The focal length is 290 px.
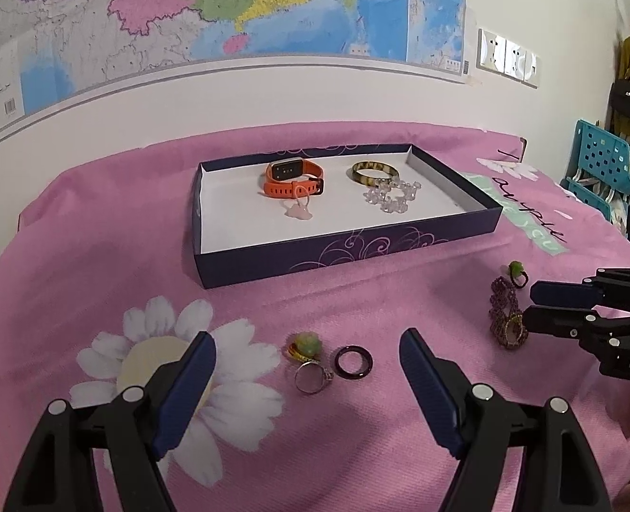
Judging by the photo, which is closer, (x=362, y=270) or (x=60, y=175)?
(x=362, y=270)

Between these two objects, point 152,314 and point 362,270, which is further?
point 362,270

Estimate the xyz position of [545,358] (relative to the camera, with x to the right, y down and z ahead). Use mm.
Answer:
(170, 74, 155)

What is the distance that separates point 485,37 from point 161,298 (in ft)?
2.24

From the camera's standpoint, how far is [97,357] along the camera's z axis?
0.15m

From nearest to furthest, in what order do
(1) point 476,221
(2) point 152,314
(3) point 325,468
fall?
(3) point 325,468, (2) point 152,314, (1) point 476,221

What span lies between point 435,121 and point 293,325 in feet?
1.62

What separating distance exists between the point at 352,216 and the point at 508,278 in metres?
0.16

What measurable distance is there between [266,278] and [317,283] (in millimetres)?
39

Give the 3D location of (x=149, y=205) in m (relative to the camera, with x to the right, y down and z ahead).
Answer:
(-0.194, -0.060, 0.304)

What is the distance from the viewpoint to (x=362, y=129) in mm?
441

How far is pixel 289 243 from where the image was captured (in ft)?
0.67

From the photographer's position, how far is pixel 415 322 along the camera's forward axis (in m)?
0.19

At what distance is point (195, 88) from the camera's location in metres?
0.34

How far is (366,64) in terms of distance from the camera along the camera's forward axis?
391 millimetres

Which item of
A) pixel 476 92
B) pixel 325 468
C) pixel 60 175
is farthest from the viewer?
pixel 476 92

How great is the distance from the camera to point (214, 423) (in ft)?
0.42

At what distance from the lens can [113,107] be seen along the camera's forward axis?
31.0cm

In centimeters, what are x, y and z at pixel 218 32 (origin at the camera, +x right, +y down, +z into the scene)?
(-13.0, -30.7, 30.0)

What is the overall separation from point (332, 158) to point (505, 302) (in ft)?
0.89

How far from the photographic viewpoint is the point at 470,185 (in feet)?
1.00

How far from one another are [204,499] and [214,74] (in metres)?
0.45

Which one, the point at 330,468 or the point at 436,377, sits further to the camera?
the point at 330,468
